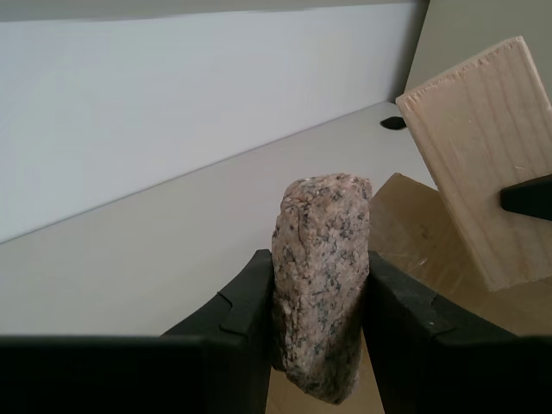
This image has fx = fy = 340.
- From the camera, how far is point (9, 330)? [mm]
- 331 mm.
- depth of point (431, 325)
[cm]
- 6.1 cm.
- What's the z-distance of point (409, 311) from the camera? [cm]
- 6.7 cm.
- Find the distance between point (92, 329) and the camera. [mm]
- 338 mm.
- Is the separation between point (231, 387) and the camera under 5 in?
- Yes.
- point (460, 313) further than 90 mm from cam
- No.
